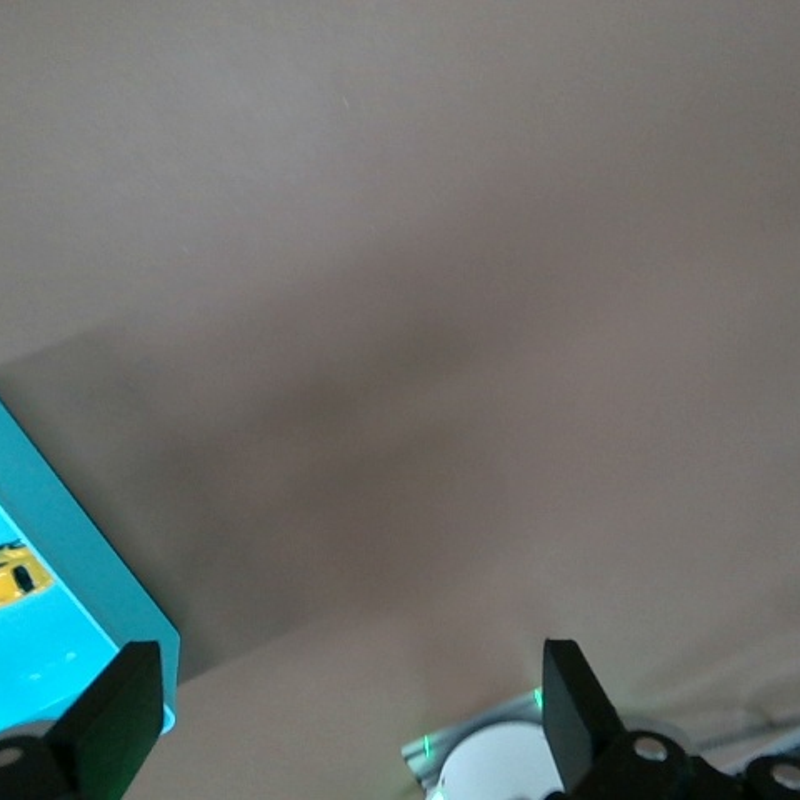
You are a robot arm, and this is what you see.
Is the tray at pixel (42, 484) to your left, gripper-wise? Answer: Yes.
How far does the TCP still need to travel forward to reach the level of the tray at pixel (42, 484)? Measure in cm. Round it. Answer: 35
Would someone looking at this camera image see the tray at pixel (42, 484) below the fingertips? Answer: No.
